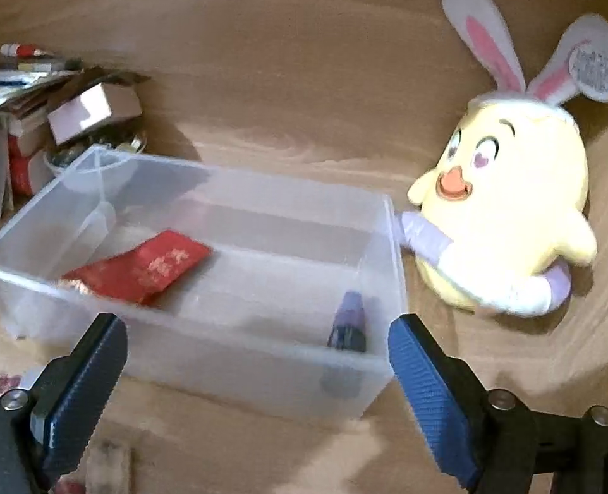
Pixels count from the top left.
i need the depth for the spot at pixel 28,26
a. 68.9 centimetres b. 31.9 centimetres
Answer: b
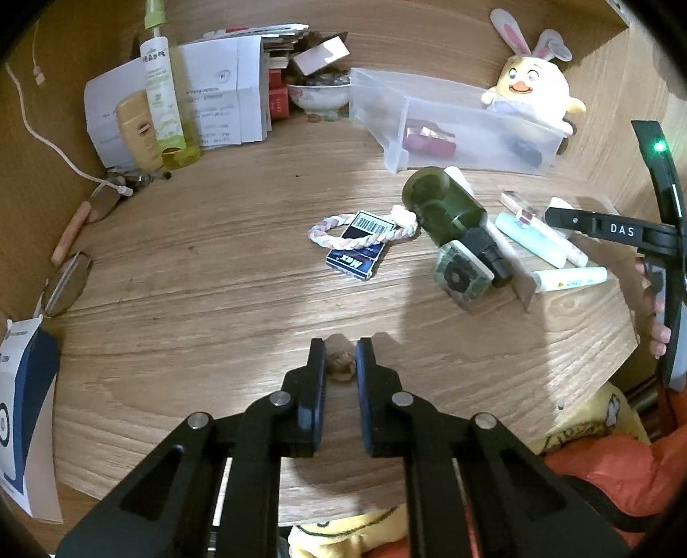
i need the depth for the spot at pixel 355,424
a. 2.6 centimetres b. 11.1 centimetres c. 23.0 centimetres d. 5.3 centimetres
Answer: b
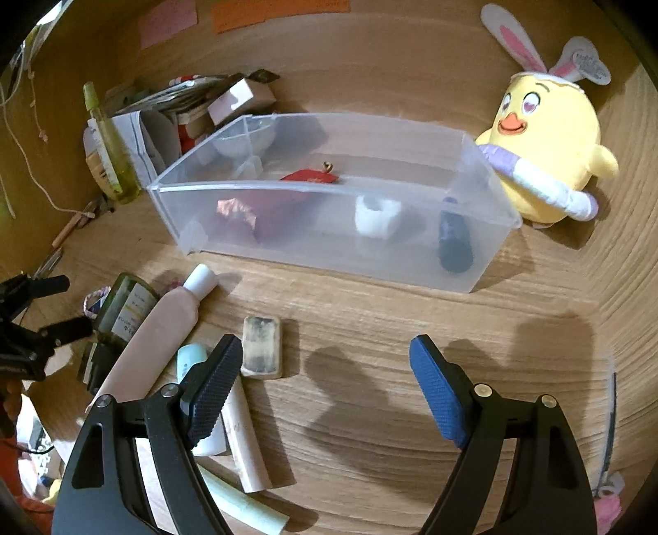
i need the depth for the spot at pixel 462,442
a. 5.5 centimetres b. 11.2 centimetres c. 2.7 centimetres
Answer: a
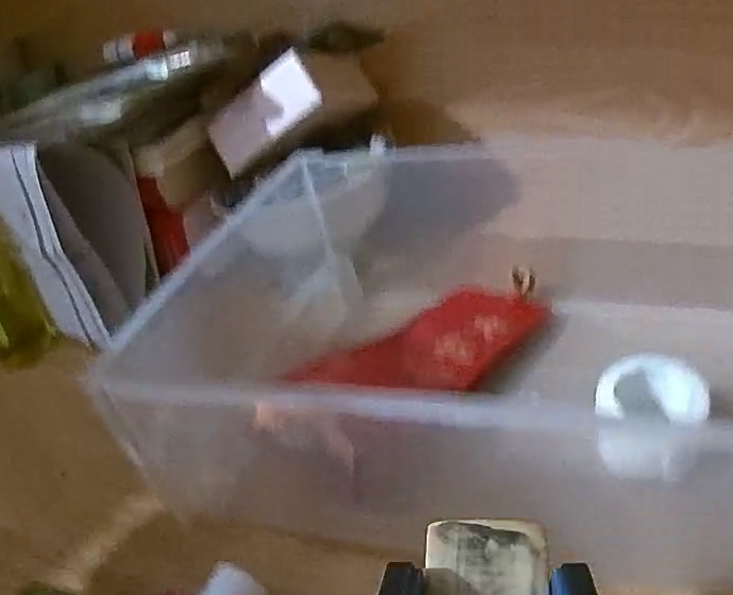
i need the depth for the spot at pixel 15,252
a. 38.1 centimetres b. 20.7 centimetres c. 11.2 centimetres
Answer: a
